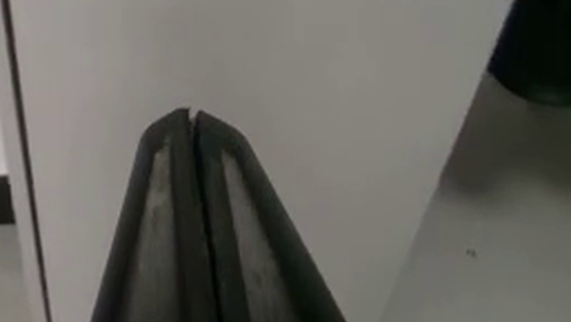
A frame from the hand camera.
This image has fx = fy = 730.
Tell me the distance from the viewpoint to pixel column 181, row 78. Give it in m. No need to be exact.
Roughly 0.41 m
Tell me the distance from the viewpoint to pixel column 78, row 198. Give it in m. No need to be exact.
Roughly 0.45 m
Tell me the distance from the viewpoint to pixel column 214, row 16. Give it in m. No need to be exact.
Roughly 0.39 m
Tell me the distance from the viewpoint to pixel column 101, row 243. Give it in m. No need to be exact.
Roughly 0.49 m
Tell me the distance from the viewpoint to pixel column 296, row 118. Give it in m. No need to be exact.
Roughly 0.46 m
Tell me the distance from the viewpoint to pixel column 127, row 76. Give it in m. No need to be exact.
Roughly 0.40 m
